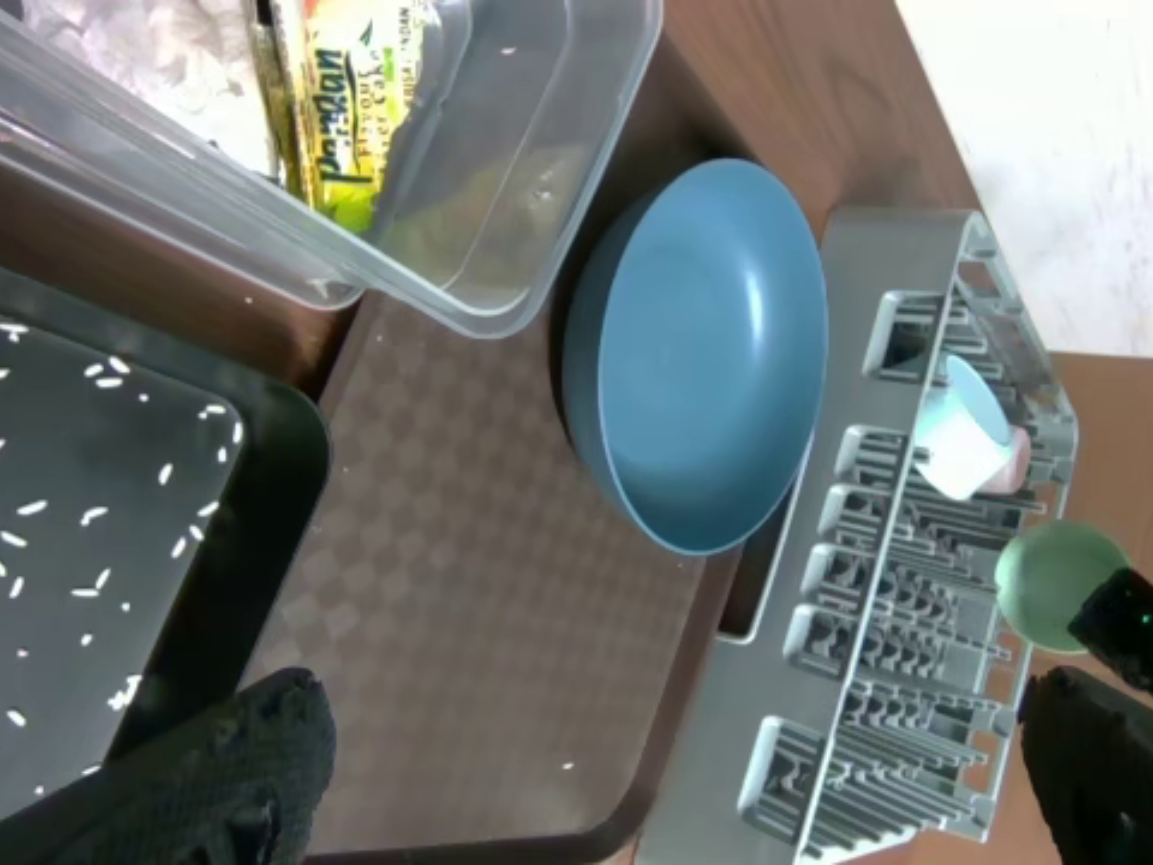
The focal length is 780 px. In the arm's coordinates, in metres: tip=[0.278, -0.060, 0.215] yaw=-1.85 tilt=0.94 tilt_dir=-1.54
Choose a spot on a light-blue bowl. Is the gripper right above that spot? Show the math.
Light-blue bowl: pixel (697, 325)
Going straight down, the gripper lands at: (73, 449)
Gap right in the picture ≈ 0.298 m
Gap up in the picture ≈ 0.022 m
Picture right, in the arm's axes = (cos(yaw), sin(yaw)) = (cos(-1.85), sin(-1.85)) = (-0.276, -0.961)
Picture up, in the arm's axes = (-sin(yaw), cos(yaw)) = (0.961, -0.276)
Move = gap right × picture right + gap up × picture up = 0.298 × (-0.276, -0.961) + 0.022 × (0.961, -0.276) = (-0.061, -0.292) m
Target = tip + move = (0.278, -0.060) + (-0.061, -0.292) = (0.217, -0.352) m
Length of the move = √((-0.061)² + (-0.292)²) = 0.298 m
Lined up (within 0.02 m)? 0.298 ≥ 0.02, so no
